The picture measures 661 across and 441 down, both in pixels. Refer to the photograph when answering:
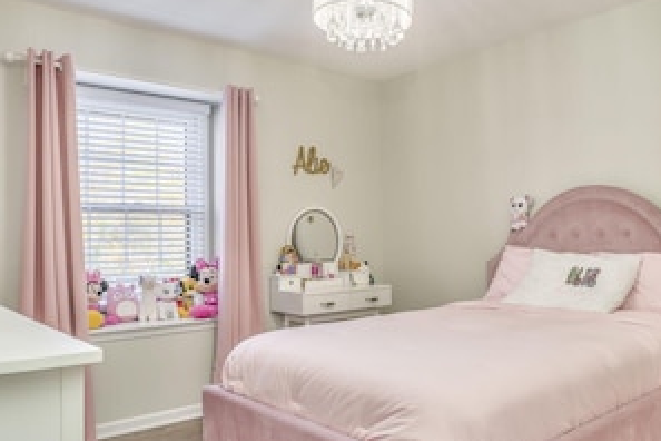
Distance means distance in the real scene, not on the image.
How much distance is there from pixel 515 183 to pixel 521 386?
7.52 ft

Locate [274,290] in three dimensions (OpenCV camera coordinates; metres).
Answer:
(-0.36, 0.49, 4.27)

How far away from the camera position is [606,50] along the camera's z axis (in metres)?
3.45

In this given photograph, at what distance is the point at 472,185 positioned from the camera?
422 centimetres

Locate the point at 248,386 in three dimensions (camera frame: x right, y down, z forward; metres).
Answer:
(-0.31, 0.65, 2.42)

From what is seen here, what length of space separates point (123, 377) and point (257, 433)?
1724 millimetres

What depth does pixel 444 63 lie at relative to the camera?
445cm

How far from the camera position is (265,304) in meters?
4.28

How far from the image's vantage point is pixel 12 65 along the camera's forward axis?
3.45 m

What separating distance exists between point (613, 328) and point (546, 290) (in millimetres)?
695

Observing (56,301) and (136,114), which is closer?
(56,301)

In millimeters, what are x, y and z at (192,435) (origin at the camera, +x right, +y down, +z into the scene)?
(-777, 1239, 3592)

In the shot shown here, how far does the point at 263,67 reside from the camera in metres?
4.34

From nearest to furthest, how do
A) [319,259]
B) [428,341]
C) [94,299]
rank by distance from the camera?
[428,341] < [94,299] < [319,259]

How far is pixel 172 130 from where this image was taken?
4248 millimetres

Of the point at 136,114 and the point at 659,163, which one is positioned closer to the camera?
the point at 659,163

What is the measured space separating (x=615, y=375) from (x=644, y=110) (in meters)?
1.73

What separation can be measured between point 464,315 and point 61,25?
2703mm

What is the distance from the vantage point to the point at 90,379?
3.53m

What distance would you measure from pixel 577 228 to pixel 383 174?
5.97 feet

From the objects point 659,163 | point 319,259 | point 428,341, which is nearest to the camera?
point 428,341

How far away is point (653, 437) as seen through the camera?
230 cm

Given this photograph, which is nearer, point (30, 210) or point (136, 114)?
point (30, 210)
